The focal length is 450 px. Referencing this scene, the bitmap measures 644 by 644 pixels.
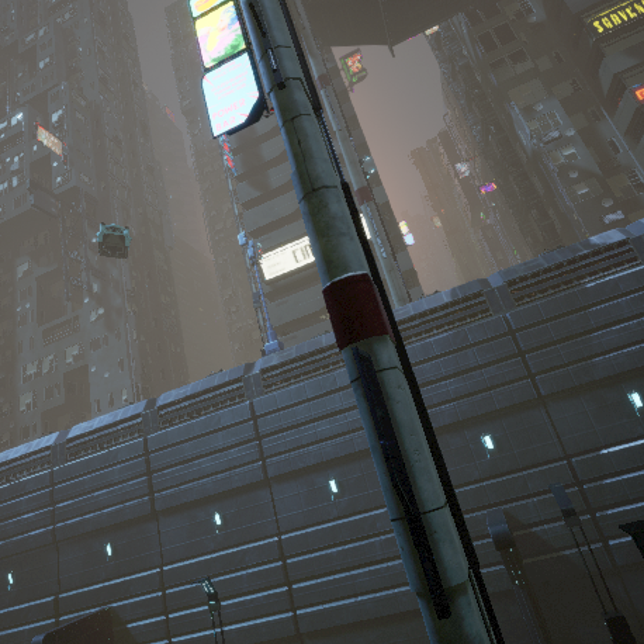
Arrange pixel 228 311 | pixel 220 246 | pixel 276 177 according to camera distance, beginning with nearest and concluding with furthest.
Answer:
pixel 276 177, pixel 228 311, pixel 220 246

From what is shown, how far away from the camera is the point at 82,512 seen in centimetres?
2274

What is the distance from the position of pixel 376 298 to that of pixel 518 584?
14.0 m

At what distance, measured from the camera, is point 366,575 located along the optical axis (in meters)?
17.8

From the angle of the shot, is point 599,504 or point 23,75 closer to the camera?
point 599,504

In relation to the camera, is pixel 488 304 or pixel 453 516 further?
pixel 488 304

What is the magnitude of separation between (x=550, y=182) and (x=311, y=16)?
22679 millimetres

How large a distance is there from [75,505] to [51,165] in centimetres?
4257

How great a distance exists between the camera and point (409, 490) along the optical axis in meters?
5.98

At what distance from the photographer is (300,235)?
118ft

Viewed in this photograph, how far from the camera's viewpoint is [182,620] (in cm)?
1974

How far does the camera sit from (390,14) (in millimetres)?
33457

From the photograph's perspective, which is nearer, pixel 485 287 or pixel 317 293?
pixel 485 287

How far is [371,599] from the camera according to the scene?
692 inches

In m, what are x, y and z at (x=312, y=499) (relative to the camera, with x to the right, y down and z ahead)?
(-0.39, 7.63, 19.46)

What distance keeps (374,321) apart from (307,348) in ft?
49.3

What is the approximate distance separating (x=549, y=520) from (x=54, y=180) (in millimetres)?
52867

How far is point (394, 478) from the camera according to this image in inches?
219

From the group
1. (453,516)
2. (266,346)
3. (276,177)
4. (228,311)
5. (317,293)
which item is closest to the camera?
(453,516)

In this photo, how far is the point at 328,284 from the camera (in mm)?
7380

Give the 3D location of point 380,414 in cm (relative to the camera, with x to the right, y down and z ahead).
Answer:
(79, 124, 608)

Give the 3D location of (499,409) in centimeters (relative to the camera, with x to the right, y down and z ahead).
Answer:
(704, 347, 1784)

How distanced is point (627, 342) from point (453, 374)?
6.49 meters
